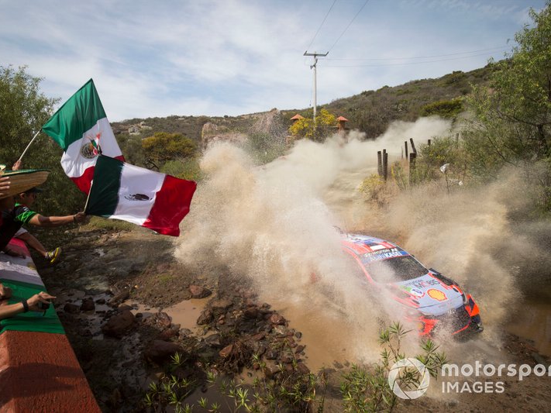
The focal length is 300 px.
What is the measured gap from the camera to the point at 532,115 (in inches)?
347

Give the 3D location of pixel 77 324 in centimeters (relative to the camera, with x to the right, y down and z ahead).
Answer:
(-461, 273, 682)

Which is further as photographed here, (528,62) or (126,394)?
(528,62)

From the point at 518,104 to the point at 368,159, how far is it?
1766cm

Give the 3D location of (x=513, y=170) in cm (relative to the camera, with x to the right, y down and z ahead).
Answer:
(736, -111, 956)

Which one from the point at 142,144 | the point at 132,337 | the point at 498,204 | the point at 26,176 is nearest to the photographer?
the point at 26,176

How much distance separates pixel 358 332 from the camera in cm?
628

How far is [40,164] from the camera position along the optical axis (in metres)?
9.76

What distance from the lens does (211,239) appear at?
12.2 meters

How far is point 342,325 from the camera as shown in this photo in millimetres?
6646

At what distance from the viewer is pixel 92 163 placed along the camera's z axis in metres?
5.56

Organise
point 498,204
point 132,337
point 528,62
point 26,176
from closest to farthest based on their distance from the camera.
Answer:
point 26,176 < point 132,337 < point 528,62 < point 498,204

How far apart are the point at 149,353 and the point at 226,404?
1.71 m

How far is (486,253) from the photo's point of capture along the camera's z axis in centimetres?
978

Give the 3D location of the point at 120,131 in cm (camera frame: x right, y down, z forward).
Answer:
(-3127, -1515, 5952)

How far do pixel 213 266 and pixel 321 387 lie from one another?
5.92 meters

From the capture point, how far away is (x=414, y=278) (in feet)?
21.4

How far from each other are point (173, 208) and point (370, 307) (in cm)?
449

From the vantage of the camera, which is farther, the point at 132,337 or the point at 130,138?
the point at 130,138

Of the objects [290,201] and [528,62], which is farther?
[290,201]

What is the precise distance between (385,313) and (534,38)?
28.5ft

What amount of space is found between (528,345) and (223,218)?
1044 cm

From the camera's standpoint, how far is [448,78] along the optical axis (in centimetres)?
5726
